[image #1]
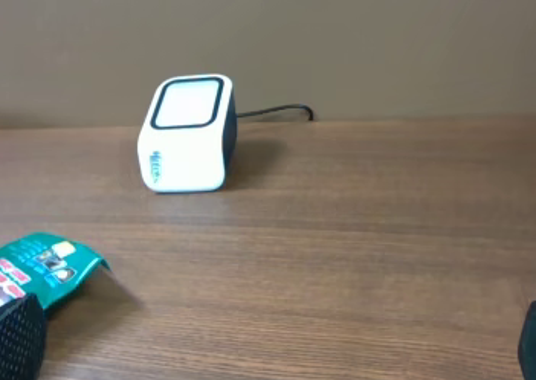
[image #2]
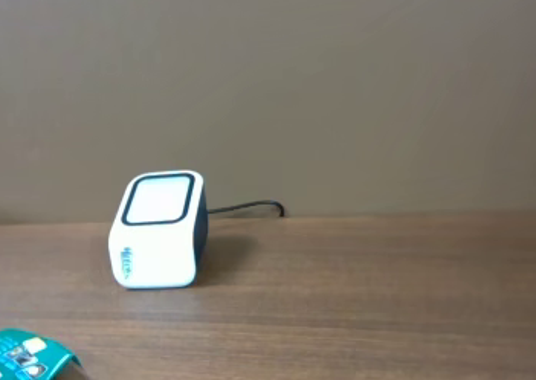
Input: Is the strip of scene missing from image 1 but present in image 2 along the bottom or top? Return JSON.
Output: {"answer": "top"}
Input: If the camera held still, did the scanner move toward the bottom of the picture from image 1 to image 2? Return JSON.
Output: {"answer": "yes"}
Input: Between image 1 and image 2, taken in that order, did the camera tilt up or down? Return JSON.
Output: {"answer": "up"}
